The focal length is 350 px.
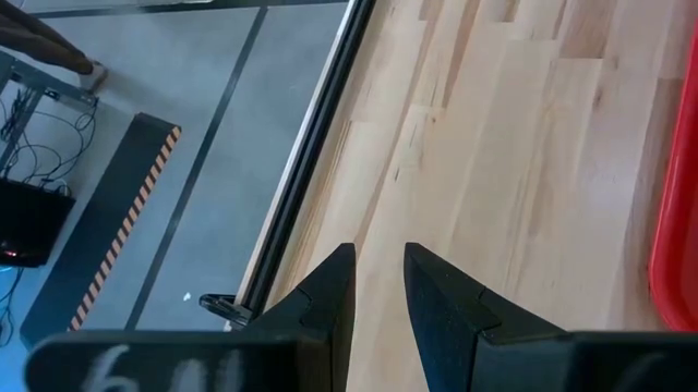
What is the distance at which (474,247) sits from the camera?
338mm

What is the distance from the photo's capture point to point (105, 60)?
267.9cm

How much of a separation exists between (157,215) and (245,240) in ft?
2.182

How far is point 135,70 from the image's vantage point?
2.443 meters

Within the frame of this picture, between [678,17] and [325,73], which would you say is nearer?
[678,17]

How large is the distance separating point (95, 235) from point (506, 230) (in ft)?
8.065

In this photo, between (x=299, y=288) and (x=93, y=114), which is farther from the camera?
(x=93, y=114)

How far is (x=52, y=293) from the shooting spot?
2.131 meters

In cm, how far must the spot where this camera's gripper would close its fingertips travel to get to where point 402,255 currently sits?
26.3

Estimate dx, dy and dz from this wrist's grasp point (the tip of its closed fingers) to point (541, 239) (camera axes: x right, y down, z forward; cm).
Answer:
(16.1, 1.7, 20.7)

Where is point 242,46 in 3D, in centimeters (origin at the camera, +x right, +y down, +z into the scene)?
(-62.3, -87.8, 201.6)

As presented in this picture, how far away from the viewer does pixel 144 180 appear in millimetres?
2055

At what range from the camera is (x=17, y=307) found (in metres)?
2.245

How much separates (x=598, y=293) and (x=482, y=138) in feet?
0.571

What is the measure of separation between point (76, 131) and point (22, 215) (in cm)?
70.4

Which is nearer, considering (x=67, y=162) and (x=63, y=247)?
(x=63, y=247)

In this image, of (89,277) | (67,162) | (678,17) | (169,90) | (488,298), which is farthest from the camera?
(67,162)

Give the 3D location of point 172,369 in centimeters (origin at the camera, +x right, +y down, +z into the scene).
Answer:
(-1.9, 1.8, 3.6)

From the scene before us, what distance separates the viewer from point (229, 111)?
190.4 centimetres

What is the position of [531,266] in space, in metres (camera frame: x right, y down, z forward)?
(0.161, 0.060, 0.314)

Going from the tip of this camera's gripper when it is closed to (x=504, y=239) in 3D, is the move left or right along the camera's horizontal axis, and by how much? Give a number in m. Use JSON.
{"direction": "right", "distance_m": 0.133}

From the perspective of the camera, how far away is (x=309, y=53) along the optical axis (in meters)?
1.766

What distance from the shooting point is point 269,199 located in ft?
5.296

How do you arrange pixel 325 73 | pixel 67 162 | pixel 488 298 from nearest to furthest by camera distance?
pixel 488 298
pixel 325 73
pixel 67 162

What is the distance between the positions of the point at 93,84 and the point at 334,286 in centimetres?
333.4

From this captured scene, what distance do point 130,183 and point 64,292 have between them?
75.4 cm

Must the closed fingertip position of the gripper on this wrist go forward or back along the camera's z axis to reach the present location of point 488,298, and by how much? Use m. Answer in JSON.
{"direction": "back", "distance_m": 0.039}
